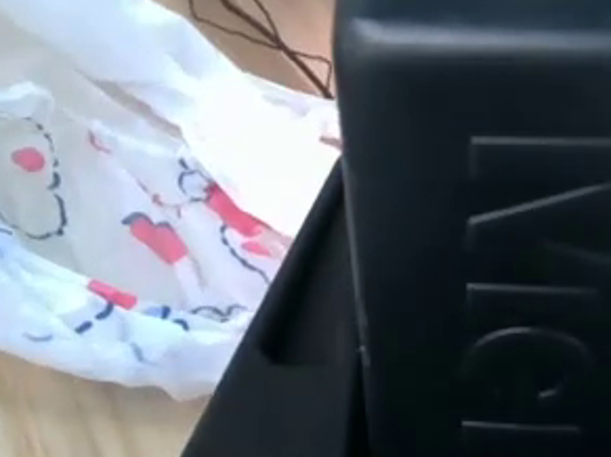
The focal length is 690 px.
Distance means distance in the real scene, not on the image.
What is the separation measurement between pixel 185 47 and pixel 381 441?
35.7 cm

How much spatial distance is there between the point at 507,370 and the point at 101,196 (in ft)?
0.77

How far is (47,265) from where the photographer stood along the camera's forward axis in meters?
0.22

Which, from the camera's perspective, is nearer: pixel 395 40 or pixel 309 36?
pixel 395 40

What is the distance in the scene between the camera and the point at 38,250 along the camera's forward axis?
235 mm

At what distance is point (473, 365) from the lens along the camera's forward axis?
0.07 metres

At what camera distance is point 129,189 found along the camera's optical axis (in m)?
0.29

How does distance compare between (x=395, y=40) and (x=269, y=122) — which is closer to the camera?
(x=395, y=40)

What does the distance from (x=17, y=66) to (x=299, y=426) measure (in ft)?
0.92

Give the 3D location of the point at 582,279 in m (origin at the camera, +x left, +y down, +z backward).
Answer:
(-0.024, 0.005, -0.057)

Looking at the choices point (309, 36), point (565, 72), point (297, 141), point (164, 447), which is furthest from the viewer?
point (309, 36)

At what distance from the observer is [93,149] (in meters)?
0.30

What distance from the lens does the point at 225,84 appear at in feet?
1.35

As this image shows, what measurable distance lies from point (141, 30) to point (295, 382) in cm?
32.9

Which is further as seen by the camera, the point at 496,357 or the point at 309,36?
the point at 309,36

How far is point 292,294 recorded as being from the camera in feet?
0.29

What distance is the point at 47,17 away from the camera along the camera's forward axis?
35.2 centimetres

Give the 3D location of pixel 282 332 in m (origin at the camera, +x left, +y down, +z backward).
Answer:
(0.002, 0.012, -0.085)

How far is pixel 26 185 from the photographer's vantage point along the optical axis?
0.26 meters

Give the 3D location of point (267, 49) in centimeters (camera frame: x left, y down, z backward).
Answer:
(3.4, -16.8, -64.8)

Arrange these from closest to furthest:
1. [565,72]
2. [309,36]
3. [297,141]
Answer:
[565,72]
[297,141]
[309,36]

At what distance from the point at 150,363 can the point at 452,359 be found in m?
0.17

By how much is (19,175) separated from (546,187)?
0.769 ft
